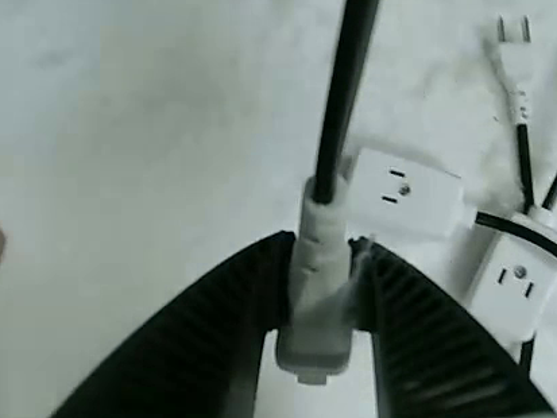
Between the white-grey plug @ [313, 313] and point [550, 375], the lens is nearest to the white-grey plug @ [313, 313].
From where the picture was taken, the white outlet socket @ [403, 190] is about 273 mm away.
Of point [532, 217] and the small loose plug @ [513, 31], the one farther from the camera is the small loose plug @ [513, 31].
In this image, the depth of point [511, 395] is roughly 87 mm.
Along the camera's viewing axis, point [7, 69] is 284 mm out.
Measured from the camera, point [540, 366] is 262 mm away.
